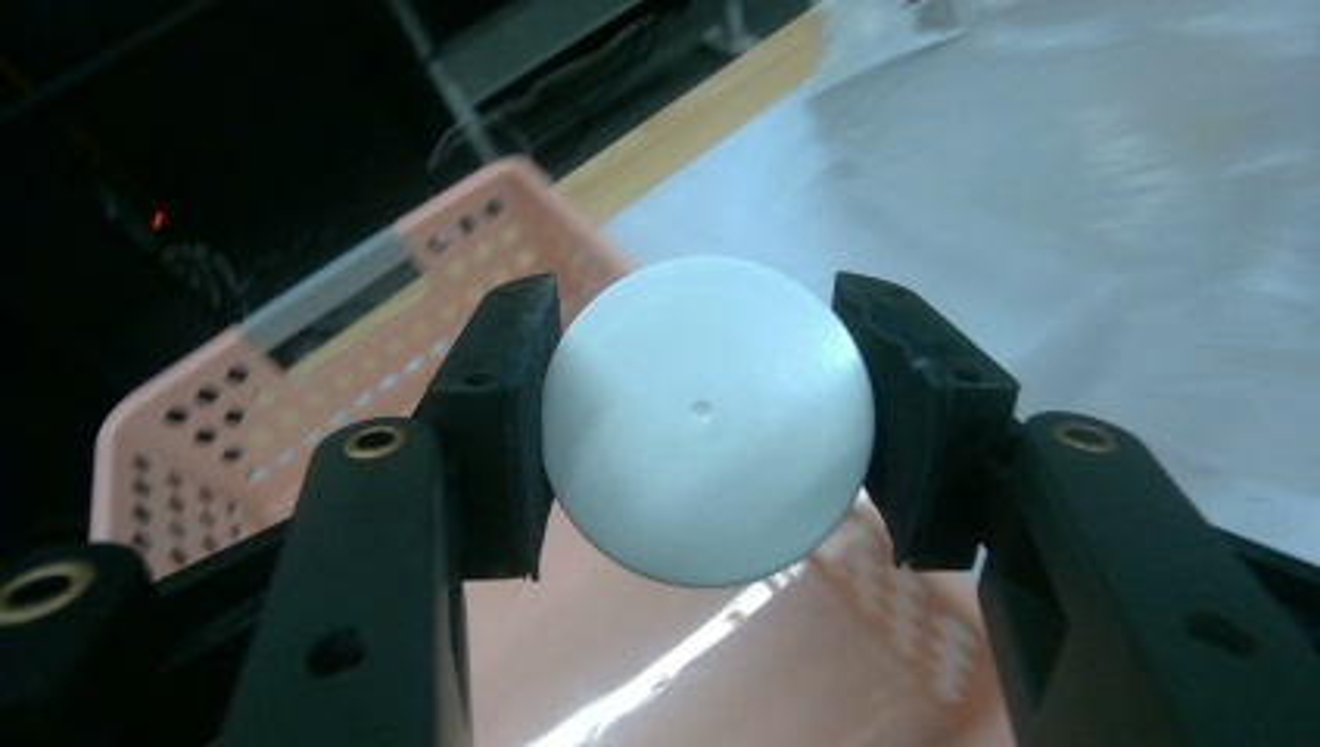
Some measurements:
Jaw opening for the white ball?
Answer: 4.5 cm
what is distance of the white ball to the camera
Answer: 9.0 cm
